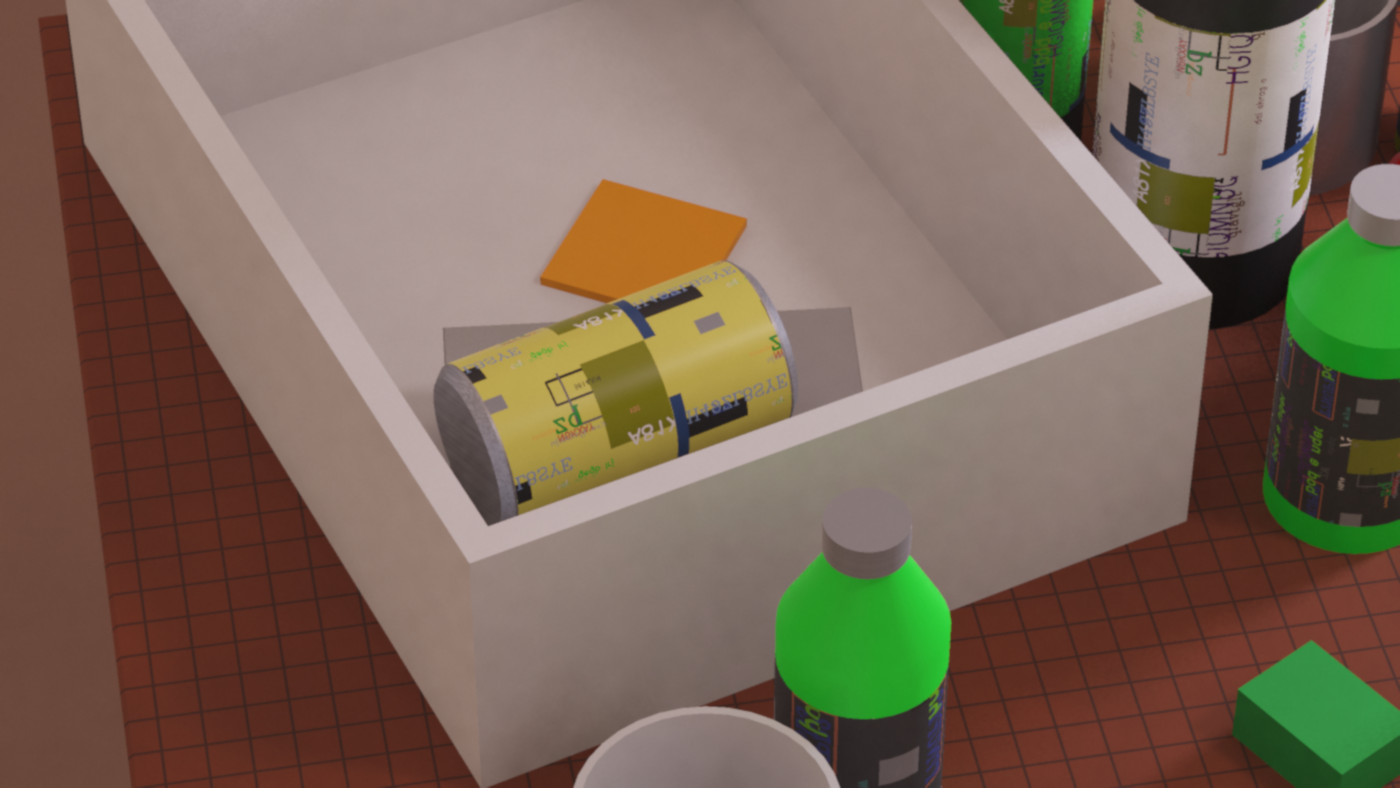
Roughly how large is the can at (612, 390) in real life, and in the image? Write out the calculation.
True size ≈ 13.3 cm
Edge pixels: (445, 450), (783, 329)
Size in pixels = √((783 - 445)² + (450 - 329)²) = 359 px
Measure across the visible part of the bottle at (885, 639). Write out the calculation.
True size ≈ 5.9 cm
Edge pixels: (776, 634), (949, 642)
Size in pixels = √((949 - 776)² + (642 - 634)²) = 173 px
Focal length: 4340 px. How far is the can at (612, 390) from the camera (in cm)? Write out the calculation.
Depth = focal length · true size / size in pixels = 4340 · 13.3 / 359 = 160.8 cm
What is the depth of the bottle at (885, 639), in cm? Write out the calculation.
Depth = focal length · true size / size in pixels = 4340 · 5.9 / 173 = 148.0 cm
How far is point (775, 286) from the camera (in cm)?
176.9
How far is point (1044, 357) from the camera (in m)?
1.573
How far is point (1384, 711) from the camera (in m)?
1.576
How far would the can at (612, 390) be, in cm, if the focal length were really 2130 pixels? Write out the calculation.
Depth = focal length · true size / size in pixels = 2130 · 13.3 / 359 = 78.9 cm
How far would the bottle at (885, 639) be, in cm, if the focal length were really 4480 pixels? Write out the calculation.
Depth = focal length · true size / size in pixels = 4480 · 5.9 / 173 = 152.8 cm
